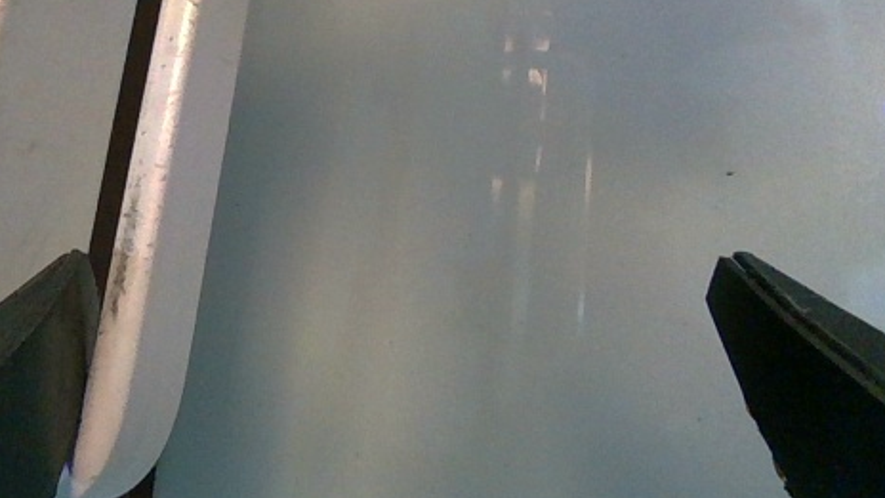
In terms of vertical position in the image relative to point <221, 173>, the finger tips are further down.
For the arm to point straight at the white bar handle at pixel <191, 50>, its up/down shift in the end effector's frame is 3.1 centimeters up.
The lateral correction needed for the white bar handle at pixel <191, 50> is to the left.
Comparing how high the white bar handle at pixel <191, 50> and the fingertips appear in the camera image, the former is higher.
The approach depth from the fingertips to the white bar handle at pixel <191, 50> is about 1.0 centimeters.
